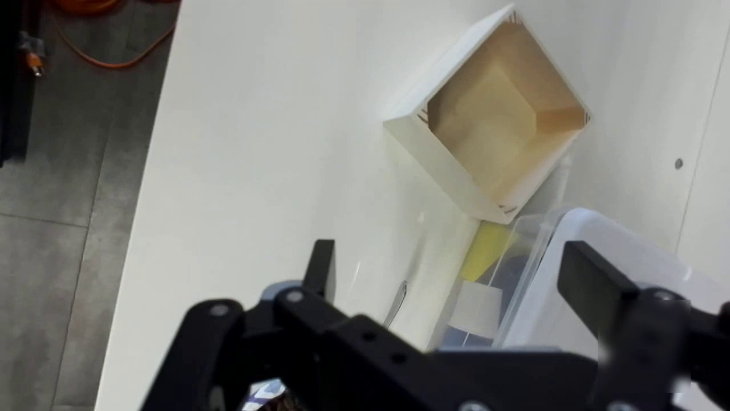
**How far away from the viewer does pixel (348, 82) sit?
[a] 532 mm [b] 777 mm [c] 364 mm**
c

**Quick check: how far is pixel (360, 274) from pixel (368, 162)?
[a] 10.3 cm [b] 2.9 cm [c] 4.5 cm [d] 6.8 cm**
a

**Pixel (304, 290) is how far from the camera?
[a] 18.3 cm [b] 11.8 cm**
b

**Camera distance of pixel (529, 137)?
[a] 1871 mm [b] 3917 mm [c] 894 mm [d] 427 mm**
d

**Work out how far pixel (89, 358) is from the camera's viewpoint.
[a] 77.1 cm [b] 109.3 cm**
b

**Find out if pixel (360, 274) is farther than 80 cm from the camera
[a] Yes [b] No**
b

